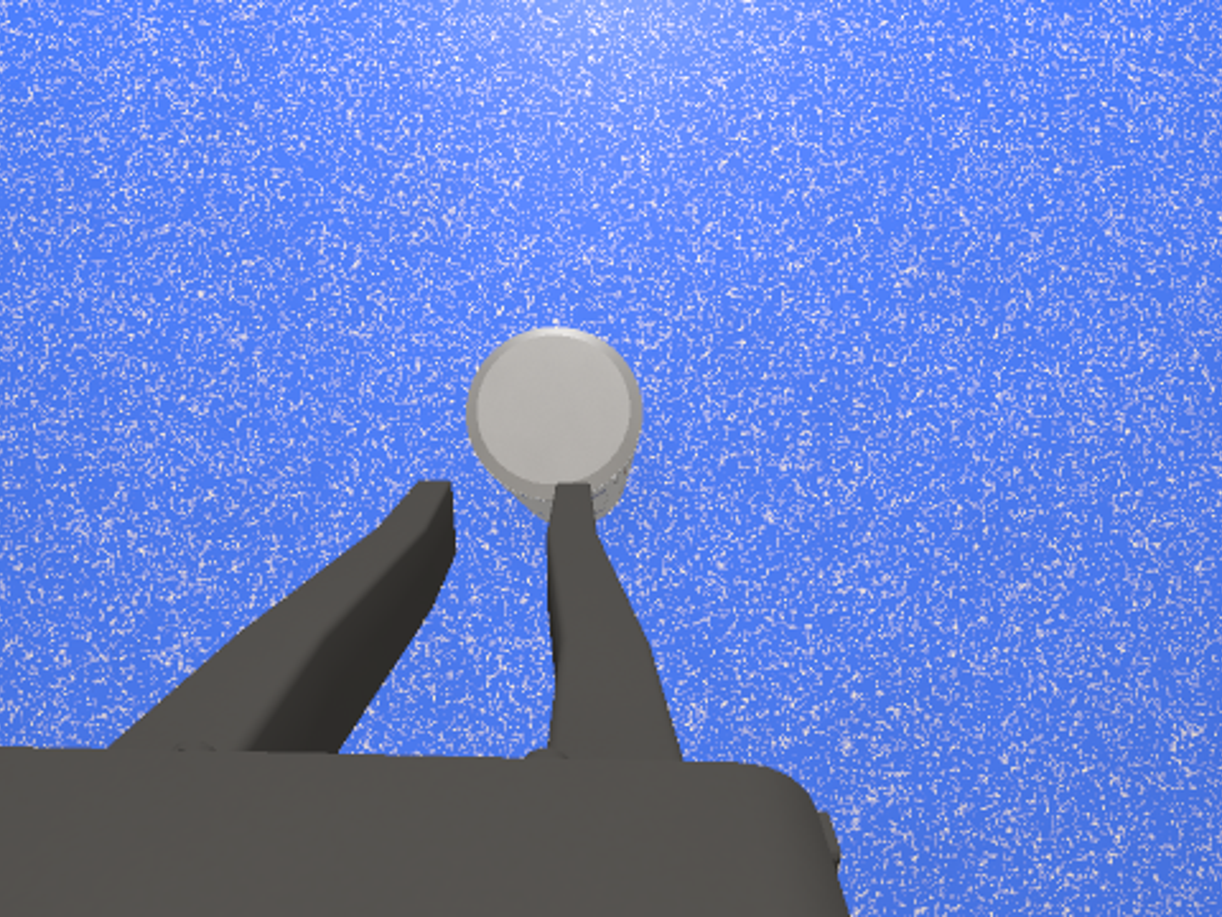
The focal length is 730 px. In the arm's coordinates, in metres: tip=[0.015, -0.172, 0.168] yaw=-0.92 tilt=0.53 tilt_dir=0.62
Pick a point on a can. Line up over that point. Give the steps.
Can: pixel (556, 416)
Going straight down, the gripper lands at: (556, 549)
Error right in the picture ~ 0.007 m
Error up in the picture ~ 0.035 m
Picture right, in the arm's axes = (cos(yaw), sin(yaw)) = (cos(-0.92), sin(-0.92)) = (0.606, -0.796)
Picture up, in the arm's axes = (-sin(yaw), cos(yaw)) = (0.796, 0.606)
Move = error right * picture right + error up * picture up = 0.007 * (0.606, -0.796) + 0.035 * (0.796, 0.606) = (0.032, 0.016) m
Goal = tip + move = (0.015, -0.172) + (0.032, 0.016) = (0.047, -0.156) m
Distance to move = sqrt(0.032**2 + 0.016**2) = 0.036 m
Already lined up (within 0.02 m)? 0.036 >= 0.02, so no
